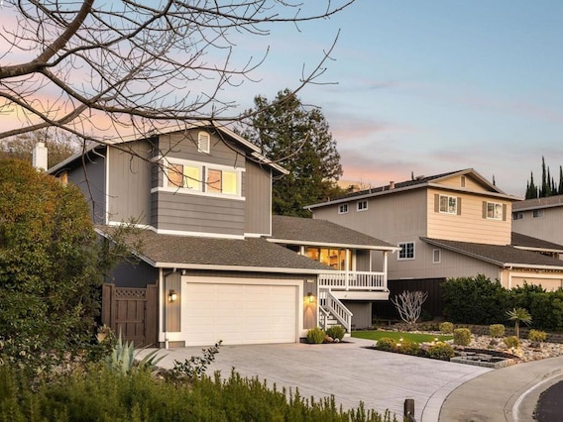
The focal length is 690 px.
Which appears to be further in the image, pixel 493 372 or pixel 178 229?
pixel 178 229

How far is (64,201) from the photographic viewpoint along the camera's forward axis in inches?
680

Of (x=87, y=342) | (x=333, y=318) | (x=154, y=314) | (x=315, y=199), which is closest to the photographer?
(x=87, y=342)

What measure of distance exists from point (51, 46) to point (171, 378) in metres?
5.20

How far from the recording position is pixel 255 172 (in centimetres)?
2747

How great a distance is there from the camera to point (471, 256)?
3261cm

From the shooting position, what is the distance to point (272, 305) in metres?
24.1

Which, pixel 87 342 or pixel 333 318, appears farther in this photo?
pixel 333 318

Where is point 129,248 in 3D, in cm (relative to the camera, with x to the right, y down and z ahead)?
(-360, 88, 1635)

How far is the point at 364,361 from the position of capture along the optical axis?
19.1 m

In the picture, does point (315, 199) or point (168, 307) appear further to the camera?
point (315, 199)

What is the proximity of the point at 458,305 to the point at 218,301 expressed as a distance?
13214mm

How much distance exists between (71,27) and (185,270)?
54.4 feet

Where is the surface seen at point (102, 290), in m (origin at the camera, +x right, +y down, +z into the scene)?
(-5.12, 2.28, 19.79)

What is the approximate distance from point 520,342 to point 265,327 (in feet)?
31.2

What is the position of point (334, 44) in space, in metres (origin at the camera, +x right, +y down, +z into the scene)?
(0.45, -1.41, 5.83)

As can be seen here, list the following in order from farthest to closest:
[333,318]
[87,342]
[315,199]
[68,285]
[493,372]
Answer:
1. [315,199]
2. [333,318]
3. [493,372]
4. [68,285]
5. [87,342]

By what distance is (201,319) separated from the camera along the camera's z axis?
22363 millimetres

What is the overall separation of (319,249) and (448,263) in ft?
21.3

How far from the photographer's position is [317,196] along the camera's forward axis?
56871 millimetres

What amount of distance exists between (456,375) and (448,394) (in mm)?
2901

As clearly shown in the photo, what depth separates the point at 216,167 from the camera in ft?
82.5

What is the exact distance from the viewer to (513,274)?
32828 mm
